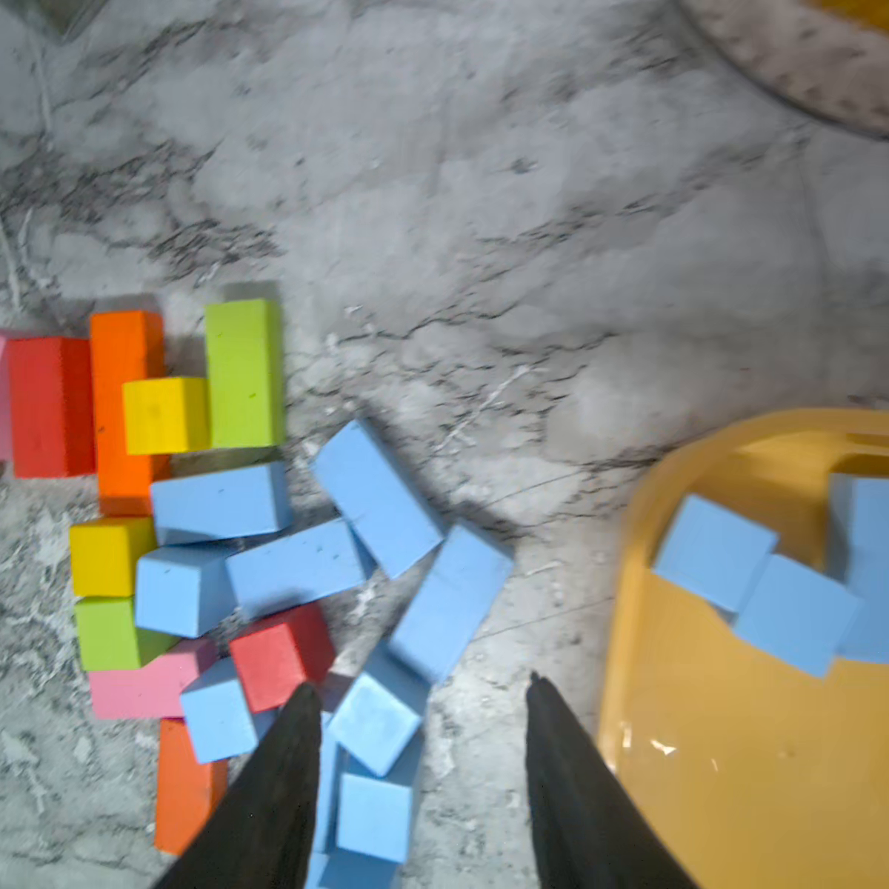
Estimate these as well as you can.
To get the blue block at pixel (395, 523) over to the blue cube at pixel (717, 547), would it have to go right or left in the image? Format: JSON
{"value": "right"}
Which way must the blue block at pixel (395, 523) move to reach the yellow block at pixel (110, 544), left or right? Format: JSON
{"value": "left"}
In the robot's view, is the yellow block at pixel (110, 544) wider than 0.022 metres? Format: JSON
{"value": true}
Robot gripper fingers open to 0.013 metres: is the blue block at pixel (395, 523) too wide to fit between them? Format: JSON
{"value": true}
